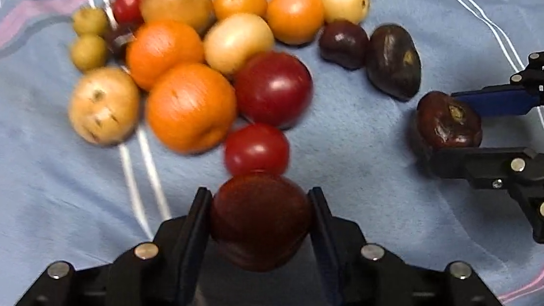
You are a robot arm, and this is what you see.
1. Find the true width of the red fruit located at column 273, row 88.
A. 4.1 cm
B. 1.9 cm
A
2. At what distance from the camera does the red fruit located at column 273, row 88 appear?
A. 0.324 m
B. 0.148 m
B
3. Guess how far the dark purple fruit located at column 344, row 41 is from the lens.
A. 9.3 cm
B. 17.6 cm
B
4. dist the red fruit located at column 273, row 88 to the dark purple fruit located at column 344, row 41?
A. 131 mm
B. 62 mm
B
